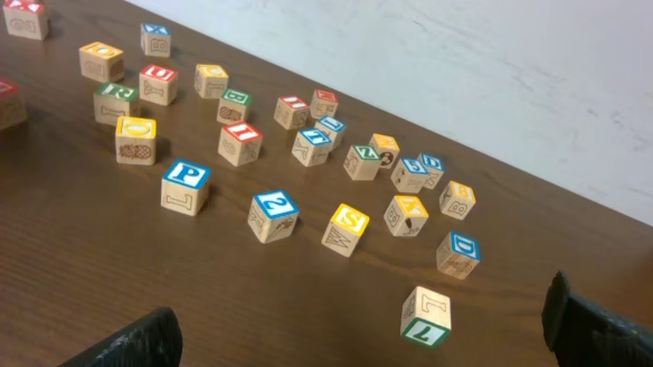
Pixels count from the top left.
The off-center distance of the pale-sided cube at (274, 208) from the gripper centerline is seven centimetres to the left.
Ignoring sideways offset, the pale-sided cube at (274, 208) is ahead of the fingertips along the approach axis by twenty centimetres.
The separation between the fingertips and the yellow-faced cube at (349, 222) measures twenty-two centimetres.
